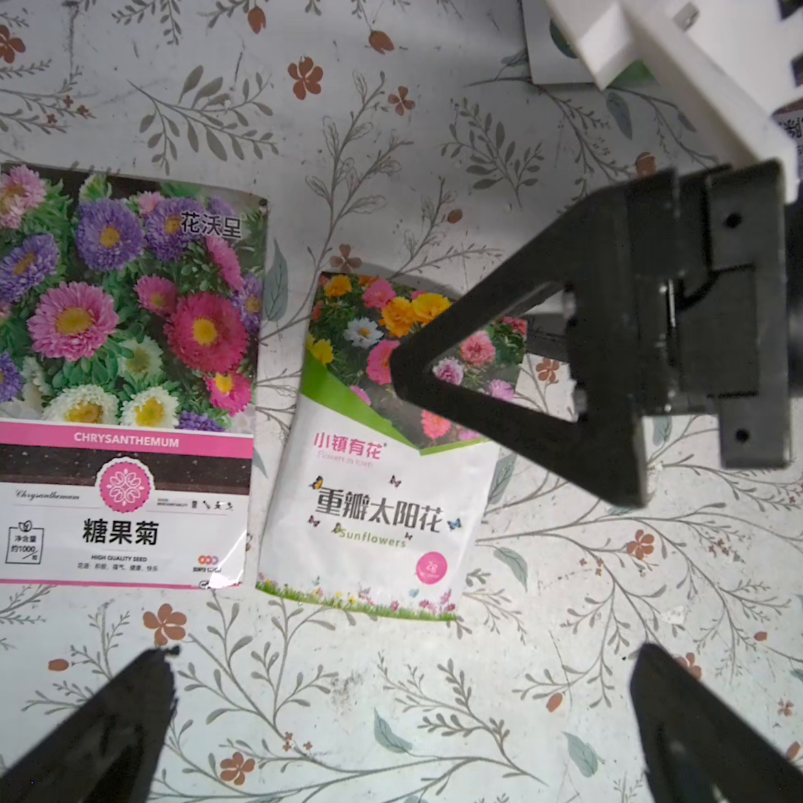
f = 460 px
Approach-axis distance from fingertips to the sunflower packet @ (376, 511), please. I'd say 12.2 cm.
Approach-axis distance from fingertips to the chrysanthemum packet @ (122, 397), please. I'd say 13.1 cm.
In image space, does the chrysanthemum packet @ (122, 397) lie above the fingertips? Yes.
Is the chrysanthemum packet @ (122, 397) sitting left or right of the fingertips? Left, as far as I can tell.
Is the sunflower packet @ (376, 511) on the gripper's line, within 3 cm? No
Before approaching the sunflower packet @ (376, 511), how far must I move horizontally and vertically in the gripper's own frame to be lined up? Shift 0.8 cm to the left and 5.9 cm down.
